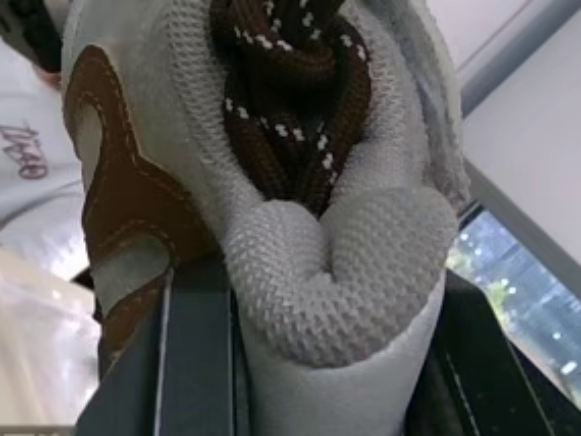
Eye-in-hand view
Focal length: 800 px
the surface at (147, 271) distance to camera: 0.098 m
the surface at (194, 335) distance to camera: 0.068 m
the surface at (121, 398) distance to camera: 0.064 m
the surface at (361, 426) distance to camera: 0.068 m
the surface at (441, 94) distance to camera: 0.089 m
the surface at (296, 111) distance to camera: 0.082 m
